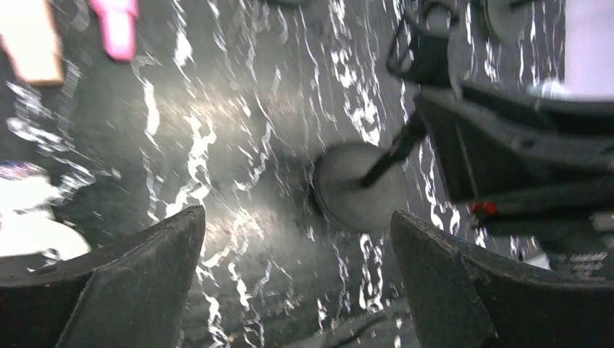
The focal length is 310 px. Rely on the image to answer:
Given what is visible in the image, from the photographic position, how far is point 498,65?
1.714 ft

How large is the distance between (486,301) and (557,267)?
0.465 ft

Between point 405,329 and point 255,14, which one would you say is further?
point 405,329

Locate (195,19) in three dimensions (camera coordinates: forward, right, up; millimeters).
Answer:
(306, -104, 155)

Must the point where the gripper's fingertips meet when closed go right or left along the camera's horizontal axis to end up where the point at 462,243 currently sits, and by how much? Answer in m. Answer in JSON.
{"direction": "right", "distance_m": 0.054}

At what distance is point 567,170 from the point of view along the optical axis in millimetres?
137

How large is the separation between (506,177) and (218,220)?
0.856 ft

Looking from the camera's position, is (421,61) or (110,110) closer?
(421,61)

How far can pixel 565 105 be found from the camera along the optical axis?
0.170m

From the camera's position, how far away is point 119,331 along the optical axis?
80 millimetres

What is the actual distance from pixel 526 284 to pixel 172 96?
12.23 inches

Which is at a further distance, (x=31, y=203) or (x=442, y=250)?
(x=31, y=203)

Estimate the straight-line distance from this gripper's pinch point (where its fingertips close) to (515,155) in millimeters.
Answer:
117

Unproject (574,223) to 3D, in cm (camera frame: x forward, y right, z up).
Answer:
(14.0, 12.4, -2.1)

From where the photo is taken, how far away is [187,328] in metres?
0.325

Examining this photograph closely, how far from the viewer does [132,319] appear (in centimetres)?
8.7

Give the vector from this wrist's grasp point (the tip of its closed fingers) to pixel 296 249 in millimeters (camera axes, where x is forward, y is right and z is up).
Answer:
(226, -3, -68)

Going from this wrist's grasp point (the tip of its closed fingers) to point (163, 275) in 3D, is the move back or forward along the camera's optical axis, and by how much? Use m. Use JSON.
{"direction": "back", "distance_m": 0.044}

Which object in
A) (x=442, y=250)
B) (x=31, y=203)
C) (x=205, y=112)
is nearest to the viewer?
(x=442, y=250)

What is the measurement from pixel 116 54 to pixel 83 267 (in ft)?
0.818

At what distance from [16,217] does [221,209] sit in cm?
16.4

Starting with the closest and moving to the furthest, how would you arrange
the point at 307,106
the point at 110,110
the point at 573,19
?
the point at 110,110, the point at 307,106, the point at 573,19

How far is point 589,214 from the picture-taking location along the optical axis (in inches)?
5.30

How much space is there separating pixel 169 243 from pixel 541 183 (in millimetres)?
169

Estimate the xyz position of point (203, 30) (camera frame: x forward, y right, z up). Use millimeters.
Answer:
(310, -97, 146)

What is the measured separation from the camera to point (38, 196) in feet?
0.795

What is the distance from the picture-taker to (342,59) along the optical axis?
1.262ft
